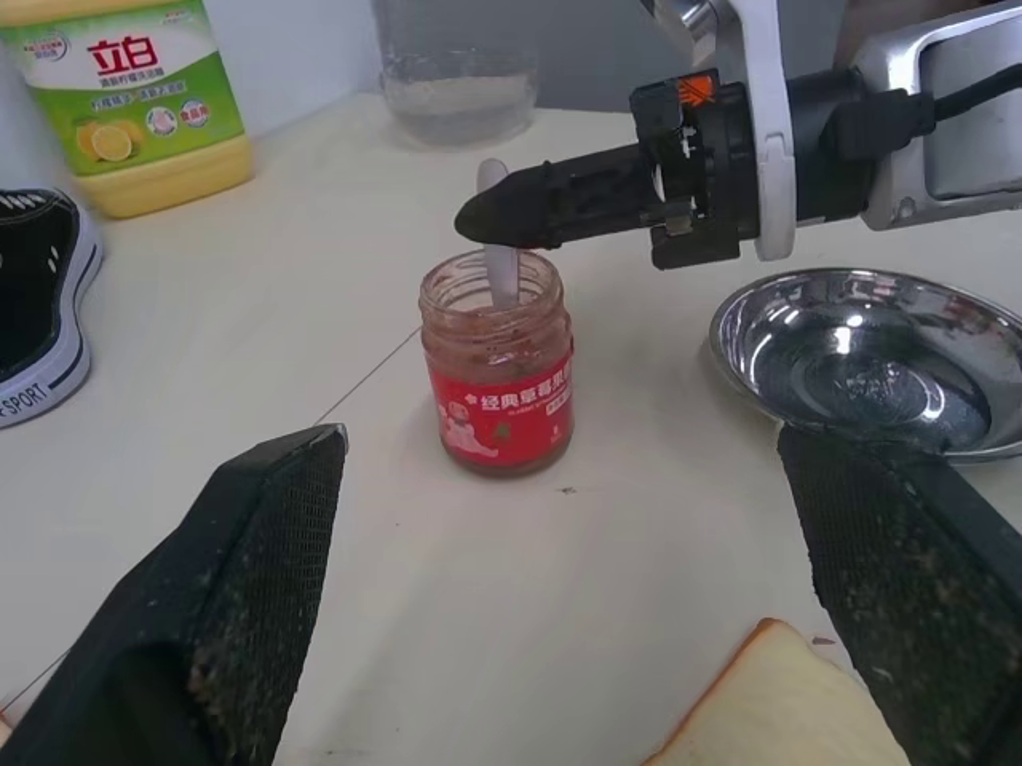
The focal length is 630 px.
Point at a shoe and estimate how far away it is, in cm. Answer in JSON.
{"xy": [51, 251], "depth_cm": 39.1}
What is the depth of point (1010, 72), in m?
0.15
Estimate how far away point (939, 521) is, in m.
0.07
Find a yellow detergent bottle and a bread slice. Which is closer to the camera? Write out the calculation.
Yellow detergent bottle: pixel (125, 75), depth ≈ 47.7 cm
Bread slice: pixel (783, 706), depth ≈ 18.4 cm
Comparison: 18.4 < 47.7
Closer: bread slice
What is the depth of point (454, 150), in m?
0.61
